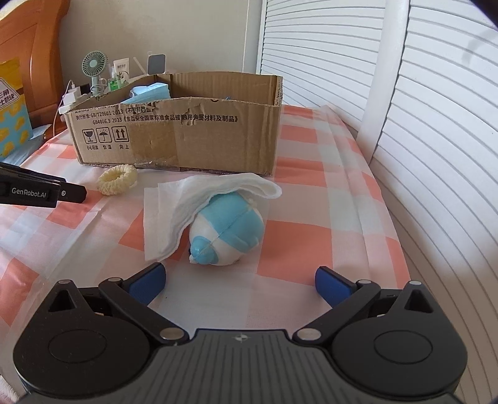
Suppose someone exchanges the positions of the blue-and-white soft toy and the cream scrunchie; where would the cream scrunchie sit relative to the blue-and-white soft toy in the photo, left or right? right
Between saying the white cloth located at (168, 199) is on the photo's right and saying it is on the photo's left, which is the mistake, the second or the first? the first
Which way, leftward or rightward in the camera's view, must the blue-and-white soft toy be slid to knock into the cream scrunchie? leftward
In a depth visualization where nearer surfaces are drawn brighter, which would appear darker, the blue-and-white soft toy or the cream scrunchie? the cream scrunchie
